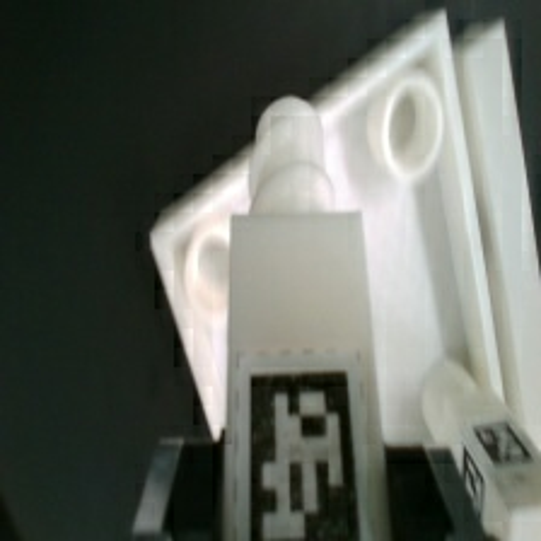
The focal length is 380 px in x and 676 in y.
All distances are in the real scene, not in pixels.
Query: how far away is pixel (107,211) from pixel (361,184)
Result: 15.1 cm.
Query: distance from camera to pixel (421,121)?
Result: 21.3 cm.
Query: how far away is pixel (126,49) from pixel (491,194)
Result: 20.7 cm.
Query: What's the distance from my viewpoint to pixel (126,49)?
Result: 21.2 cm.
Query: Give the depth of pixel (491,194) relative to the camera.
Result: 21.2 cm.
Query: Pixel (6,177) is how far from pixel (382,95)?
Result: 21.3 cm.
